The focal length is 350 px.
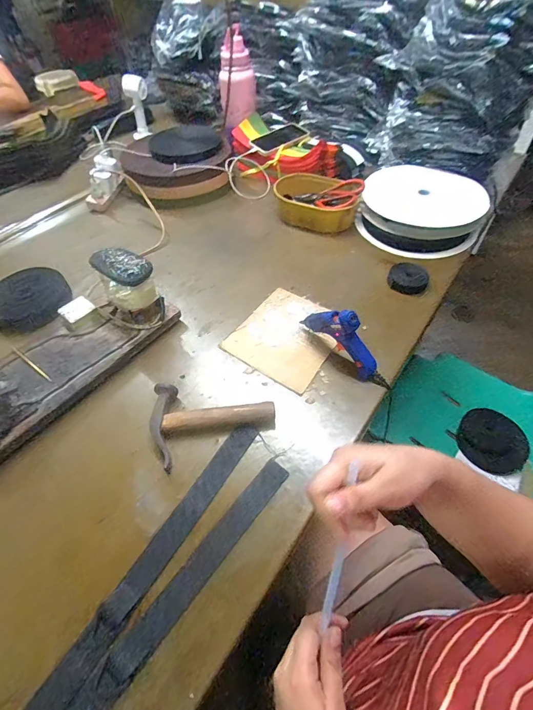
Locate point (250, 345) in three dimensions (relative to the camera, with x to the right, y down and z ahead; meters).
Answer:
(-0.026, -0.016, 0.579)

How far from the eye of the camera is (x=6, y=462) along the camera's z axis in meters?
0.448

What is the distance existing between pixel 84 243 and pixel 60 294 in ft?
0.627

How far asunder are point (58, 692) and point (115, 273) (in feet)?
1.553

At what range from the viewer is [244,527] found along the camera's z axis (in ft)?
1.383

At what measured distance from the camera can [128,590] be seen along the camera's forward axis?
1.257 ft

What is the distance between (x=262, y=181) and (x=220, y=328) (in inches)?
20.31

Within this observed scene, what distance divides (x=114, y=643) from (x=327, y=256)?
2.246 ft

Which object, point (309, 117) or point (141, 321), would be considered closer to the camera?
point (141, 321)

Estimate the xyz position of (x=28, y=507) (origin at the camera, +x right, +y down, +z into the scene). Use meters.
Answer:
(-0.290, 0.187, 0.429)

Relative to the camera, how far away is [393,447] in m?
0.299

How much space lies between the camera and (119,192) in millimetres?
870

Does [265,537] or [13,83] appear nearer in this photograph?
[265,537]

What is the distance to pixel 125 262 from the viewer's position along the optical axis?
0.517 metres

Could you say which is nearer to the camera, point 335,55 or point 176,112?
point 335,55

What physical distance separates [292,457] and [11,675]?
1.167ft

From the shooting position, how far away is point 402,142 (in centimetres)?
78.9

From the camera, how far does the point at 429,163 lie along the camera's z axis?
81.7cm

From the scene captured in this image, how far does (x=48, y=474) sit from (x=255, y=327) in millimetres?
362

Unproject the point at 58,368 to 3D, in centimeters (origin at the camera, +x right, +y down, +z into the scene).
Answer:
(-31.0, 2.0, 52.3)

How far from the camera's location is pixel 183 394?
52.4 centimetres

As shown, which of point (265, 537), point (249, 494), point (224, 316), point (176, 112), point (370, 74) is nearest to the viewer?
point (265, 537)

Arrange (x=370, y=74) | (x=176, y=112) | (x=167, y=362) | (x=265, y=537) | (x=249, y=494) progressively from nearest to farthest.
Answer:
(x=265, y=537) < (x=249, y=494) < (x=167, y=362) < (x=370, y=74) < (x=176, y=112)
